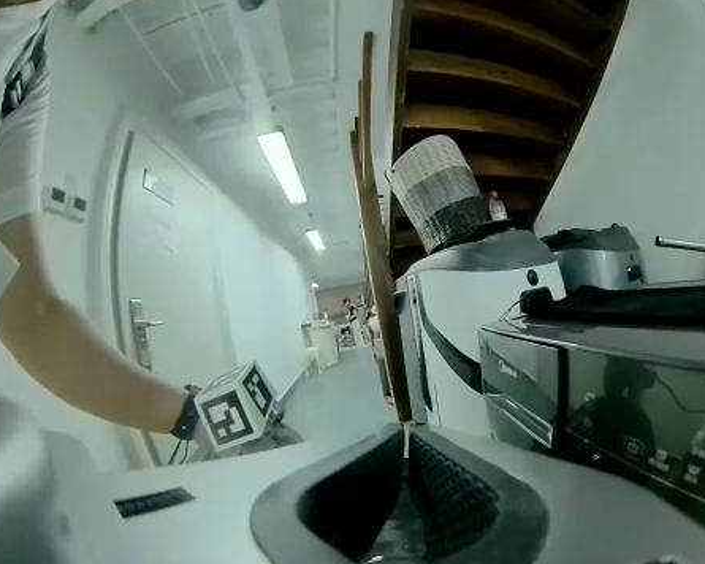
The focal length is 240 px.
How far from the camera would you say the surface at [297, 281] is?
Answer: 4.30 meters.
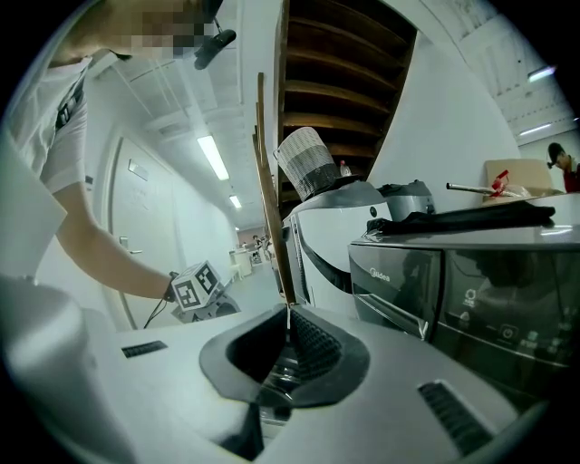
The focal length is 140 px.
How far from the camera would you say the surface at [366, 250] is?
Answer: 0.23 meters.
